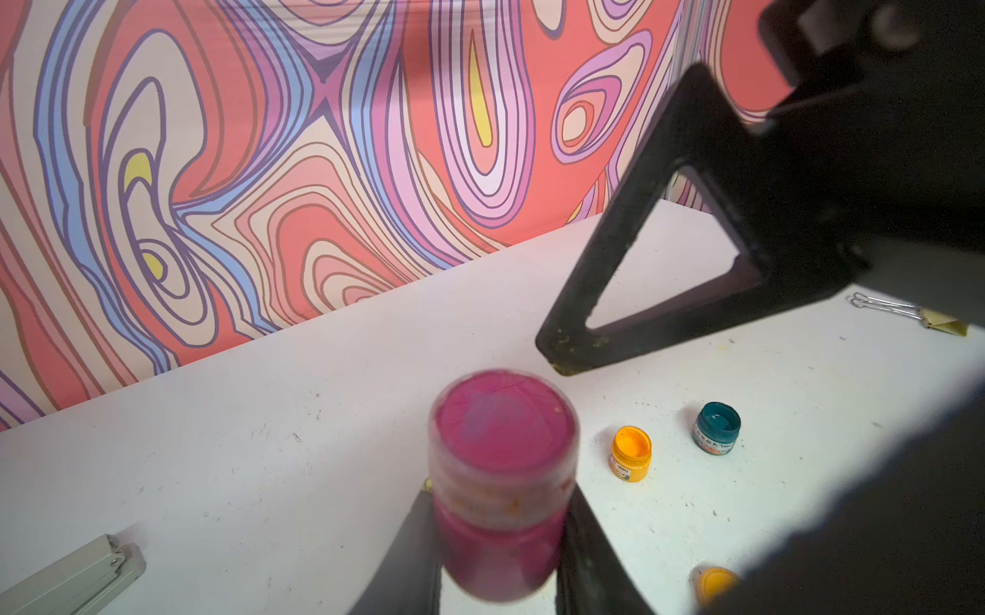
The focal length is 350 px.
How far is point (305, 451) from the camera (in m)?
0.349
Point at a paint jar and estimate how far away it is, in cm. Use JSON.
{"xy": [716, 426], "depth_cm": 31.5}
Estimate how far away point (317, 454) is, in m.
0.346
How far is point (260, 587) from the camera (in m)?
0.260
